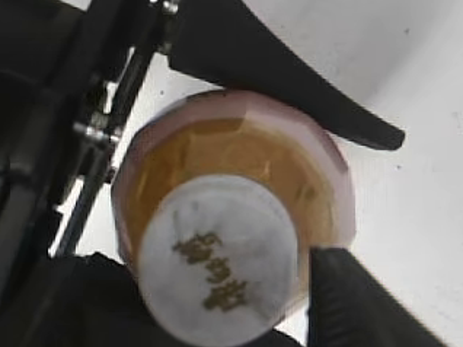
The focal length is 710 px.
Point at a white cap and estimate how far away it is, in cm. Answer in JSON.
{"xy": [217, 255], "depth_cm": 12.3}
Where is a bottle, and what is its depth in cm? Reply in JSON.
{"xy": [233, 182], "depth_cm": 12.6}
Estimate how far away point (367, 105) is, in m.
0.334
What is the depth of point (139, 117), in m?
0.349
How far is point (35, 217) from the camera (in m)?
0.171
